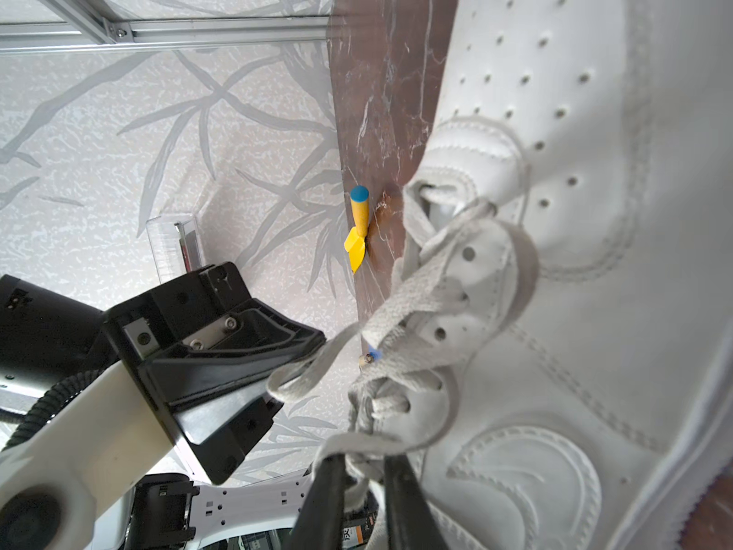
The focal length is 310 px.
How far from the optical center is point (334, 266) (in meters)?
0.771

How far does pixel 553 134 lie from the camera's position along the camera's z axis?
3.03 inches

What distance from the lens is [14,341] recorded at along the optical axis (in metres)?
0.165

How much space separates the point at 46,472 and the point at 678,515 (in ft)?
0.722

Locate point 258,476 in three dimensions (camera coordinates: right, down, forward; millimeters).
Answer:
(-307, 536, 870)

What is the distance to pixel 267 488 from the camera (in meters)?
0.462

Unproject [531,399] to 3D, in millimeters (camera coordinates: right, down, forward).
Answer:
(47, 34, 90)

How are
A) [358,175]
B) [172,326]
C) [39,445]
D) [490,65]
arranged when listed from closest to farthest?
1. [490,65]
2. [39,445]
3. [172,326]
4. [358,175]

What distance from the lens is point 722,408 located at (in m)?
0.080

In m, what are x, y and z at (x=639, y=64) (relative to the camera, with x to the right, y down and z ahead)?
(0.059, -0.043, 0.069)

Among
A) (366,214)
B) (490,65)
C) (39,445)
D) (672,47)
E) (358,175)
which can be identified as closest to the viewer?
(672,47)

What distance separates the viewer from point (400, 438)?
0.104m

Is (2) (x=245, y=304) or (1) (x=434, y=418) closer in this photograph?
(1) (x=434, y=418)

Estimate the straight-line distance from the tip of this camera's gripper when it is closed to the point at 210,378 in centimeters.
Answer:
7.9

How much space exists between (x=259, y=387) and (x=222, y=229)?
2.100ft

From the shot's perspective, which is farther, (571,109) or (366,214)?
(366,214)

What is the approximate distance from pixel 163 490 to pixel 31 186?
60.2 cm

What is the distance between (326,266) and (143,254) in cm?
39.9

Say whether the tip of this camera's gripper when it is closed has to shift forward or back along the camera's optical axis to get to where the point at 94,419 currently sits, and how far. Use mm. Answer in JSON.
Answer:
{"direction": "forward", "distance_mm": 38}

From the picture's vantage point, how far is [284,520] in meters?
0.438

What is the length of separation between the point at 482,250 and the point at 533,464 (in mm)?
60

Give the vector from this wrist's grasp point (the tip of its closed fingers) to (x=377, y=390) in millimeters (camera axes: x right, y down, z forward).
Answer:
(7, -13, 16)

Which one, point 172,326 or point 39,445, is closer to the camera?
point 39,445

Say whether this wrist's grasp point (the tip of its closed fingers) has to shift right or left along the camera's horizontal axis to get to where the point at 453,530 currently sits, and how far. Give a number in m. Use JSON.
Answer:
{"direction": "right", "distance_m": 0.030}

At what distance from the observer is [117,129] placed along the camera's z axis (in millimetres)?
599

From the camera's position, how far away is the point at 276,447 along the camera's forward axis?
33.86 inches

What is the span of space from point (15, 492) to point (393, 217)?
33.6cm
